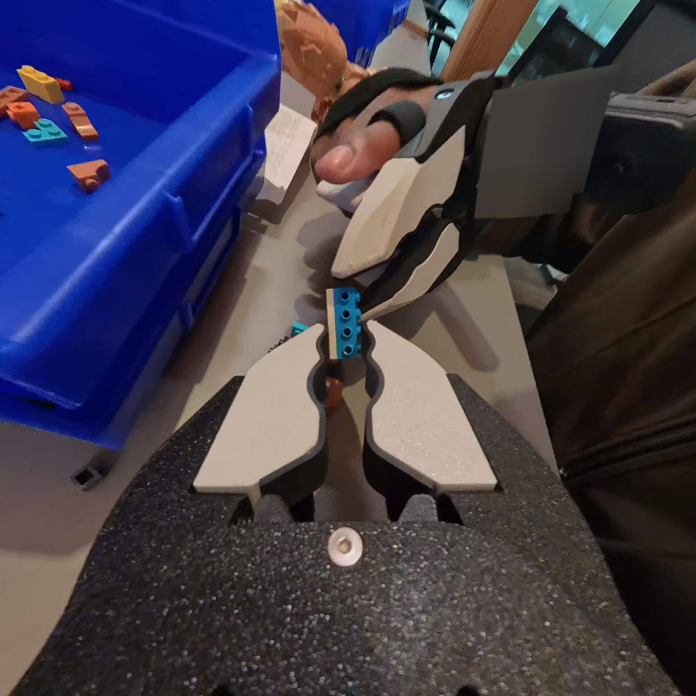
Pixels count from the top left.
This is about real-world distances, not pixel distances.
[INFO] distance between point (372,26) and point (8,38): 50 centimeters.
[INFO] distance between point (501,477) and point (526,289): 222 centimeters.
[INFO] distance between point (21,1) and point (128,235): 20 centimeters.
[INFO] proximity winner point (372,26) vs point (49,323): Point (49,323).
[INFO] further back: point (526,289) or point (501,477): Point (526,289).
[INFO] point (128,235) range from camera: 8 centimeters.
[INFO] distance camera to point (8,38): 16 centimeters.
